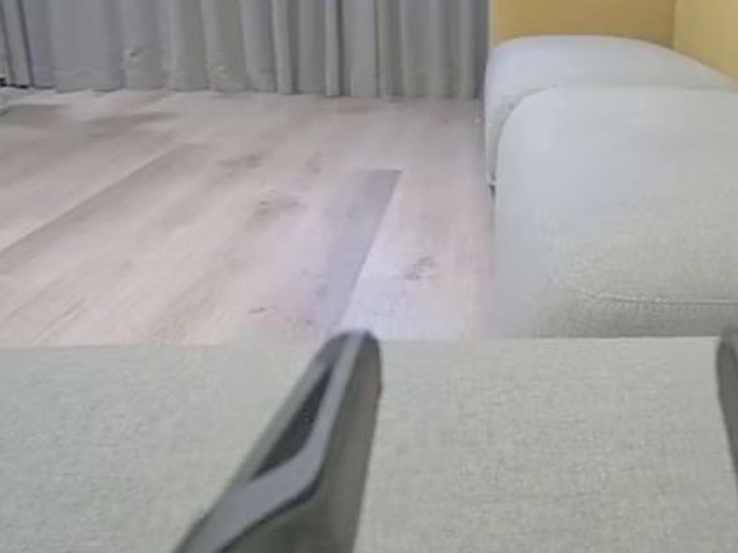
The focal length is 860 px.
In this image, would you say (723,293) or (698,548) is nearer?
(698,548)

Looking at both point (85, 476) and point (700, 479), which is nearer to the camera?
point (700, 479)

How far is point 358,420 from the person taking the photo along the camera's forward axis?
94mm

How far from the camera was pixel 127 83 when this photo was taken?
3.88 m

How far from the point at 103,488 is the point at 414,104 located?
3233 millimetres

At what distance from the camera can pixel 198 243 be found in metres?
1.87

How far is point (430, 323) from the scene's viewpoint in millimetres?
1433

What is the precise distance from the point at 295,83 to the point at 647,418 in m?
3.55

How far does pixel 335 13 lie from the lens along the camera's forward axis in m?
3.67

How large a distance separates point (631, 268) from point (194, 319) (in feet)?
3.13

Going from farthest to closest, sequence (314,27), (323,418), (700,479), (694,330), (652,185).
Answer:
1. (314,27)
2. (652,185)
3. (694,330)
4. (700,479)
5. (323,418)

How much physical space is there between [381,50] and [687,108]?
2568 millimetres

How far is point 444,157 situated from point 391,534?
93.00 inches

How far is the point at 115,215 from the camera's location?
81.99 inches

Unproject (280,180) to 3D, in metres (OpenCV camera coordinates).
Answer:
(-0.220, -0.252, 2.345)

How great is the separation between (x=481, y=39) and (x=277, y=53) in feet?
2.81

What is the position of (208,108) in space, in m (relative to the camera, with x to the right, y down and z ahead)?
(-0.582, -0.634, 3.416)

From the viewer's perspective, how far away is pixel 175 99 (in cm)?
365.7

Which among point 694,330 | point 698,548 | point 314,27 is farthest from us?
point 314,27

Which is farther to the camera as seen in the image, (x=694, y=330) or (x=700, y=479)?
(x=694, y=330)

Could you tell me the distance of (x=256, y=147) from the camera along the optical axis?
2.78m

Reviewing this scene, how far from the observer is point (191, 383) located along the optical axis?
45.0cm

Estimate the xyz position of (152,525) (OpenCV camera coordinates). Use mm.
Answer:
(-76, 90, 330)
